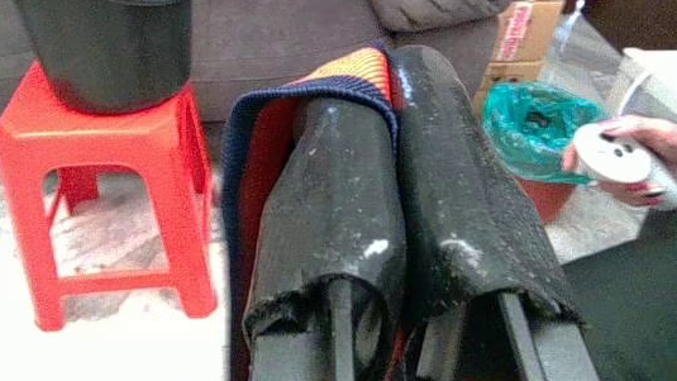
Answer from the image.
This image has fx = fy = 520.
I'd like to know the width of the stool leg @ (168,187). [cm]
About 6.9 centimeters.
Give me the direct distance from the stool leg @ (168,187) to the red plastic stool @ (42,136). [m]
About 0.199 meters.
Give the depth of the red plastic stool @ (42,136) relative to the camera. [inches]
About 29.5 inches.
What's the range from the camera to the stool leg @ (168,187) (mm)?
About 815 millimeters.
